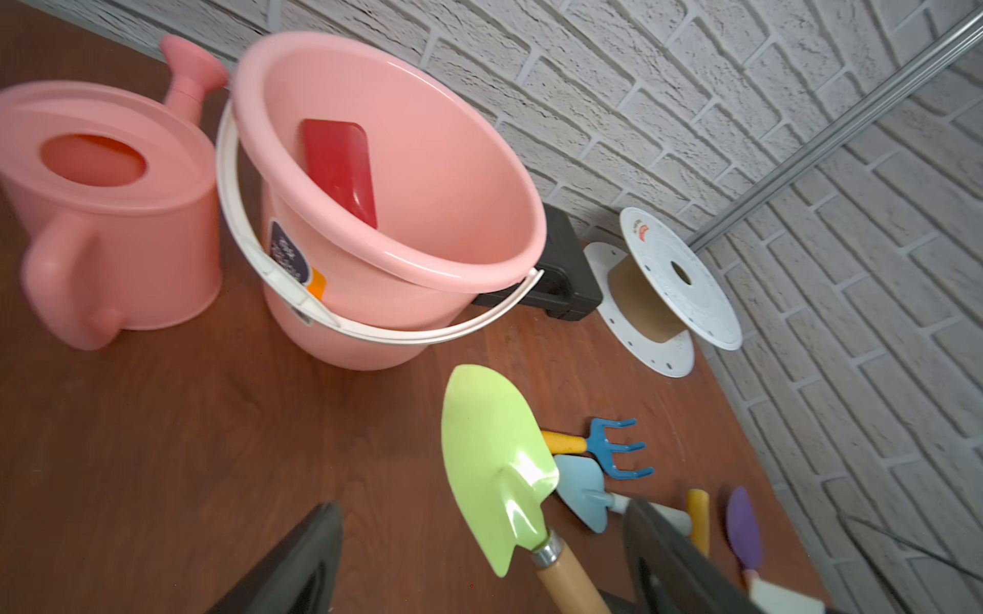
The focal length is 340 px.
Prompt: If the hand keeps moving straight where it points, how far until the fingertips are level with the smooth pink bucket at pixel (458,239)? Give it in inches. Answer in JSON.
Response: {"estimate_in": 11.2}

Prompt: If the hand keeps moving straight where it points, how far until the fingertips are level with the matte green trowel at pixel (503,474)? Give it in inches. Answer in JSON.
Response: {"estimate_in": 3.0}

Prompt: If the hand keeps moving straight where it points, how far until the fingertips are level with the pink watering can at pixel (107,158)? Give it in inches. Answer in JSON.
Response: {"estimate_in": 6.1}

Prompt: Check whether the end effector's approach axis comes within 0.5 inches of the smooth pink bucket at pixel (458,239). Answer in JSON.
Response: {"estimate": false}

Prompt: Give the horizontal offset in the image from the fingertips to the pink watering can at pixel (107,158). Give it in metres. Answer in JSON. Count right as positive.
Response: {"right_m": -0.218}

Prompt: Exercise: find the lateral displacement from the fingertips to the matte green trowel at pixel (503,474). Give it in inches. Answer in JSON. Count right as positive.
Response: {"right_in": 0.4}

